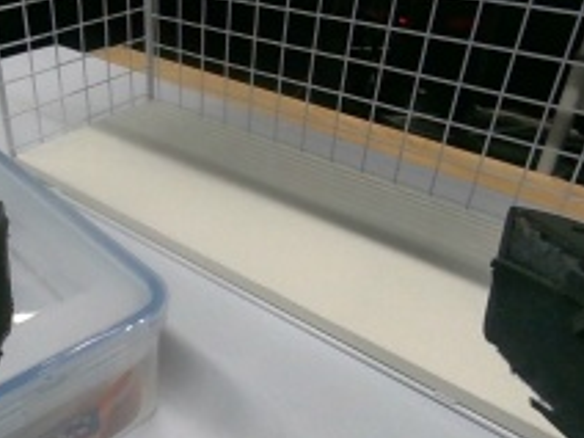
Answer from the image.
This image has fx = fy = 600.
How far into the scene is the point at x=274, y=329, counting from the camera?
A. 321 millimetres
B. 214 millimetres
C. 143 millimetres
D. 481 millimetres
Answer:
A
quick check: the point at x=480, y=230 or the point at x=122, y=345 closer to cam?
A. the point at x=122, y=345
B. the point at x=480, y=230
Answer:
A
Quick check: how far is the point at x=477, y=61 from the point at x=519, y=329?
A. 683 millimetres
B. 404 millimetres
Answer:
B
How far from the camera would you say the point at x=268, y=398 is?
A. 614 millimetres
B. 282 millimetres
Answer:
B
Tell which is farther away: the point at x=519, y=329 or the point at x=365, y=150.
A. the point at x=519, y=329
B. the point at x=365, y=150
Answer:
B
How far do you reckon the point at x=268, y=398 is from the point at x=365, y=150?
A. 415 millimetres
B. 276 millimetres
Answer:
B
